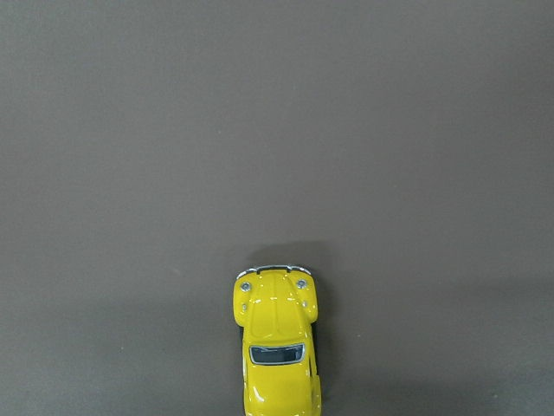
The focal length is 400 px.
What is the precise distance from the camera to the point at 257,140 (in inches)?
9.03

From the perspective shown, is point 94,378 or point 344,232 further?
point 94,378

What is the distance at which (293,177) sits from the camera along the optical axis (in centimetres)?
23.4

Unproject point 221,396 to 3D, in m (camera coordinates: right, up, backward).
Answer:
(-0.037, -0.125, -0.270)

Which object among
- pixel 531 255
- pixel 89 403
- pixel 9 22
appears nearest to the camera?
pixel 9 22

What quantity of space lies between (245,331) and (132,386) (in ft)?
0.329

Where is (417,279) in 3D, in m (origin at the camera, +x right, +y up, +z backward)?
(0.088, -0.043, -0.250)

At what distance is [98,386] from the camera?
268 millimetres

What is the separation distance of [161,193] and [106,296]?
7.7 cm

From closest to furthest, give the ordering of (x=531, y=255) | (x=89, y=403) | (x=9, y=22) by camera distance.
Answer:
(x=9, y=22)
(x=531, y=255)
(x=89, y=403)

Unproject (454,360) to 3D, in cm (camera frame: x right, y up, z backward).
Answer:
(11.6, -9.9, -26.4)

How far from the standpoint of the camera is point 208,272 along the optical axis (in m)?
0.249

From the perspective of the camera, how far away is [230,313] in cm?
25.5

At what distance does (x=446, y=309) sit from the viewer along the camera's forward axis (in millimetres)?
255

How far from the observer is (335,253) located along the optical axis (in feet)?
0.807

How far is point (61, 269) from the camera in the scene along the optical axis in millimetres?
248

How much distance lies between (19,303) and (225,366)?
13.7 centimetres

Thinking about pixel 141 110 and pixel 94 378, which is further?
pixel 94 378

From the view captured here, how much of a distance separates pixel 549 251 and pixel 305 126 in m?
0.169

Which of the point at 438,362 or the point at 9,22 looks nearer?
the point at 9,22

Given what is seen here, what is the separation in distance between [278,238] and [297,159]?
0.049 m

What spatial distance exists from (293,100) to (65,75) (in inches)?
4.96

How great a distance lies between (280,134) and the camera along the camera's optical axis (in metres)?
0.229
